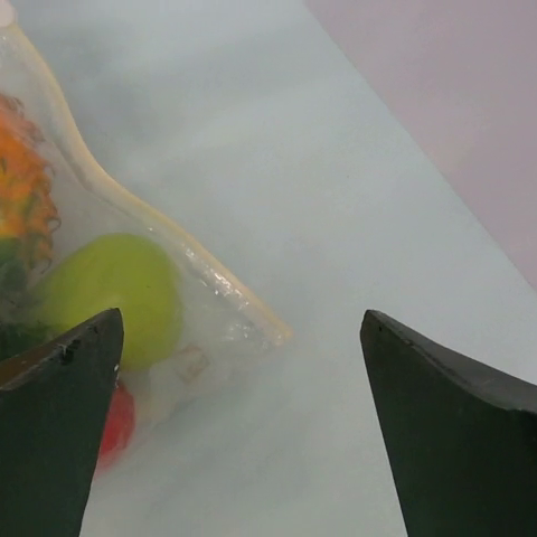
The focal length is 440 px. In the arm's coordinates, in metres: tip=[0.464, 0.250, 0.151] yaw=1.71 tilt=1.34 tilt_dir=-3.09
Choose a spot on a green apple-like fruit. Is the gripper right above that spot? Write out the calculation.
Green apple-like fruit: pixel (121, 271)
Spot straight below the gripper: (164, 387)
Offset right in the image: about -0.037 m
Offset up in the image: about 0.047 m
Image right, in the arm's axes = (cos(yaw), sin(yaw)) = (cos(1.71), sin(1.71)) = (-0.139, 0.990)
Image up, in the arm's axes = (-sin(yaw), cos(yaw)) = (-0.990, -0.139)
Move = offset right * image right + offset up * image up = -0.037 * (-0.139, 0.990) + 0.047 * (-0.990, -0.139) = (-0.041, -0.043) m
Goal = tip + move = (0.464, 0.250) + (-0.041, -0.043) = (0.423, 0.207) m
Distance to move = sqrt((-0.041)^2 + (-0.043)^2) = 0.059 m
Lined up (within 0.02 m)? 0.059 >= 0.02, so no
